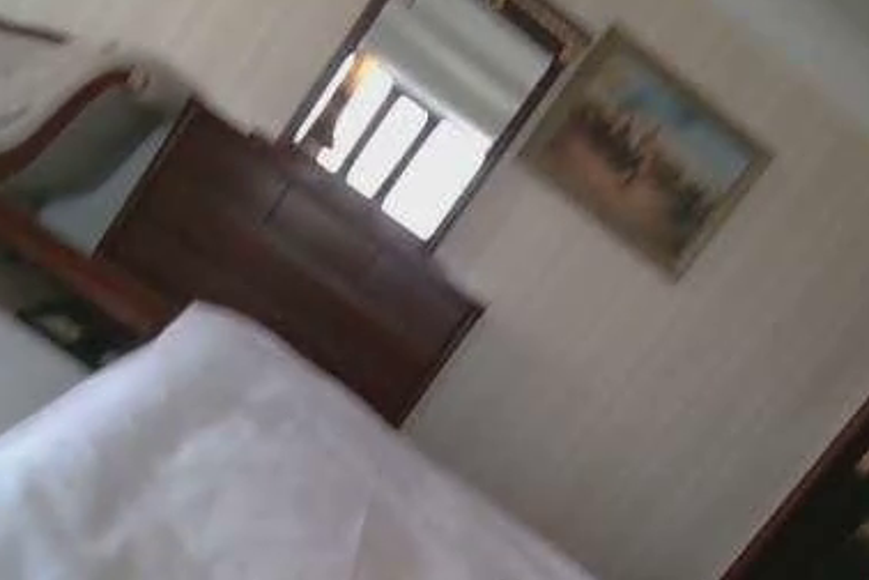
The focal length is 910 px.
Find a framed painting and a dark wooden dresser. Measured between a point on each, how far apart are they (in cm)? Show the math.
Framed painting: pixel (656, 162), depth ≈ 347.3 cm
Dark wooden dresser: pixel (233, 219), depth ≈ 295.6 cm
Offset in the image plane ≈ 153.0 cm
Depth offset = 347.3 - 295.6 = 51.7 cm
Distance = sqrt(offset in the image plane^2 + depth offset^2) = sqrt(153.0^2 + 51.7^2) = 161.5 cm
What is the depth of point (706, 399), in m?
3.705
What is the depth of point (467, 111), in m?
3.350
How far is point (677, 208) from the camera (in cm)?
351.9
